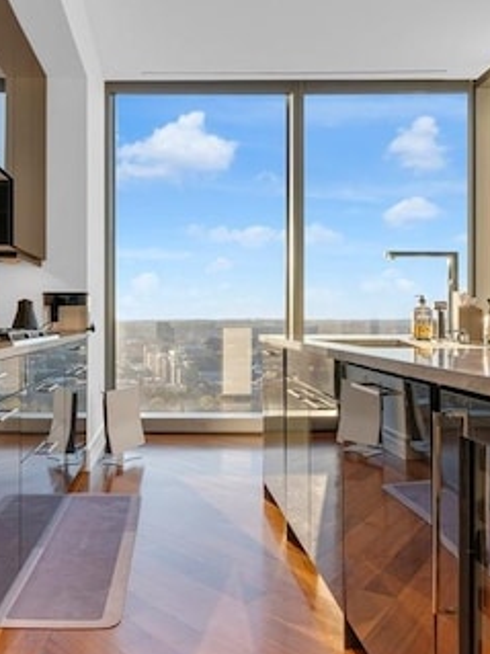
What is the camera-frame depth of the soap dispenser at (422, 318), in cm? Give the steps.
Edges: (422, 294), (421, 341)
Physical span parallel to the image plane ≈ 19.8 cm
Span in pixels = sqrt((422 - 421)^2 + (341 - 294)^2) = 47 px
Focal length ≈ 630 px
Depth = focal length * physical span / span in pixels = 630 * 19.8 / 47 = 265.4 cm
